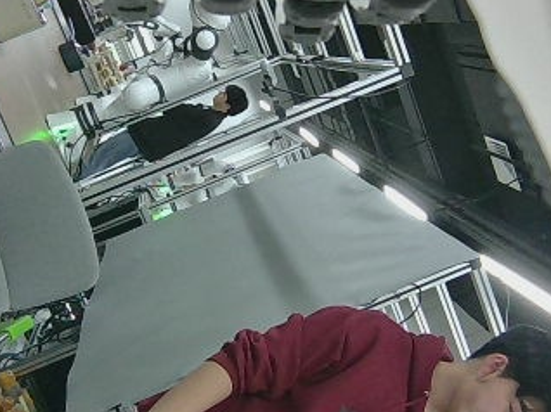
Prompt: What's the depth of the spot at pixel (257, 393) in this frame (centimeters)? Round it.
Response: 167

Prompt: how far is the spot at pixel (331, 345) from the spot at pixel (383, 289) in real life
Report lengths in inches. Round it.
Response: 35

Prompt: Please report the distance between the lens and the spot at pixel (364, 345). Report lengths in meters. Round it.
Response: 1.72

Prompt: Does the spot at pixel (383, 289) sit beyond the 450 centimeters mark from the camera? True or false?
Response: False

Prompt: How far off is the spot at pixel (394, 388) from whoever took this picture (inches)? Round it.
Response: 66

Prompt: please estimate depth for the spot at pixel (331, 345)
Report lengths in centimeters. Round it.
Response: 171

